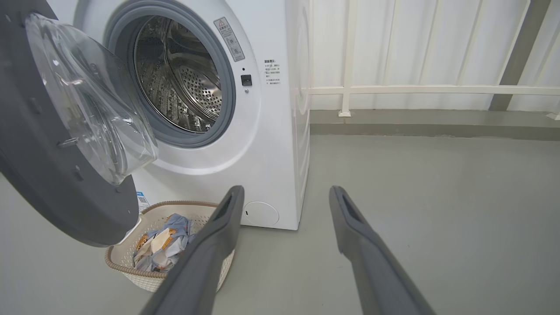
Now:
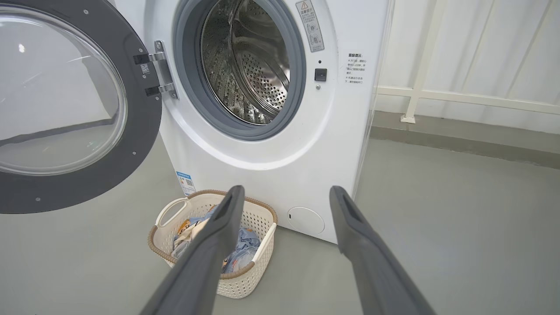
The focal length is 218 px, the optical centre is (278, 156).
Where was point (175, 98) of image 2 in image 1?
hidden
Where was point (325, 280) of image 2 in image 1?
[284, 263]
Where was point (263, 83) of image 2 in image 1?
[205, 94]
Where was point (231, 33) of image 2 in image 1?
[165, 50]
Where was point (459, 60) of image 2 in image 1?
[376, 58]
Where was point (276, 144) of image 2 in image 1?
[221, 147]
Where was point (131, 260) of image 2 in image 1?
[89, 288]
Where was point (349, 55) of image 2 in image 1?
[265, 61]
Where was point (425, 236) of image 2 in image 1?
[366, 209]
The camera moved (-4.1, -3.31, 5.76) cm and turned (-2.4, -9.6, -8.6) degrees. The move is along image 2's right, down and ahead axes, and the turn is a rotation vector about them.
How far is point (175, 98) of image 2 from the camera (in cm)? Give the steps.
In image 1: hidden, so can't triangulate
Depth by eye: about 56.7 cm
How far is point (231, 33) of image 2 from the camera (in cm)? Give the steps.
In image 1: (165, 50)
Lens distortion: small
With the camera's turn undone = (165, 50) rotated by (2.4, 9.6, 8.6) degrees = (223, 33)
Parallax in x = 223 - 231 = -8 px, too small to triangulate
Depth by eye: about 70.3 cm
